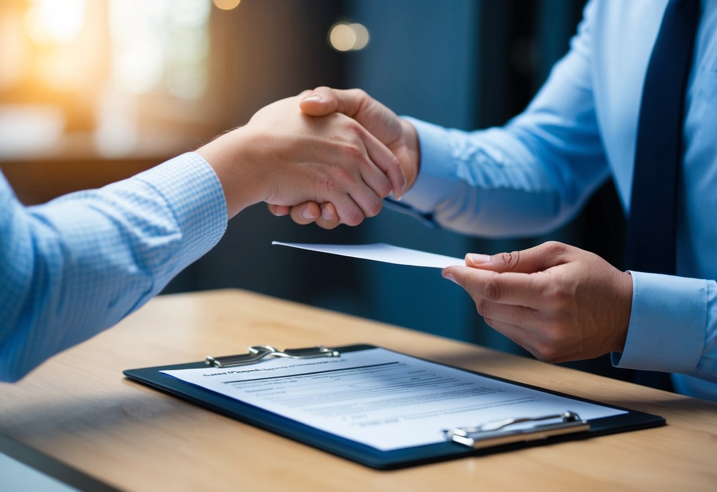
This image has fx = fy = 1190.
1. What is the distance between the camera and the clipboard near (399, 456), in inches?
32.1 in
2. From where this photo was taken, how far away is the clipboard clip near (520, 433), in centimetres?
85.9 cm
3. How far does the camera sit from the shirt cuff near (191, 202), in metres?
0.986 m
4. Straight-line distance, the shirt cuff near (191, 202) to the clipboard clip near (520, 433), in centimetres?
33.4 cm
